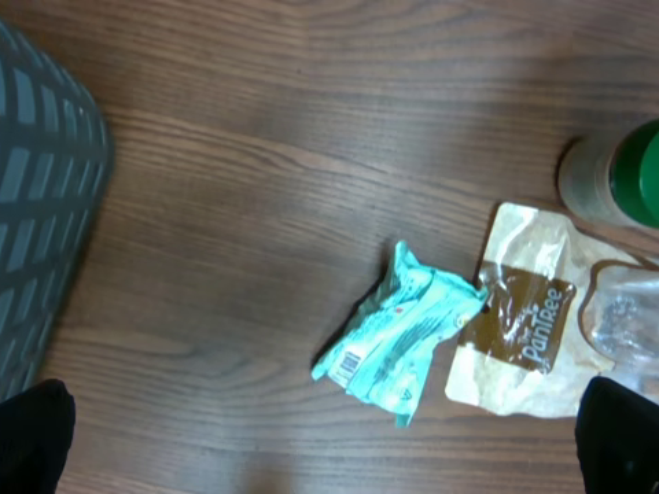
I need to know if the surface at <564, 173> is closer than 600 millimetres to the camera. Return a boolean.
True

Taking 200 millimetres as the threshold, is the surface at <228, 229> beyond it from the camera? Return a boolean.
True

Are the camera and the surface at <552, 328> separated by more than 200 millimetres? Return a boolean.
True

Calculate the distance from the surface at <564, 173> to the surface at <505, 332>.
124 millimetres.

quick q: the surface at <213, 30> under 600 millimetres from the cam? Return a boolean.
True

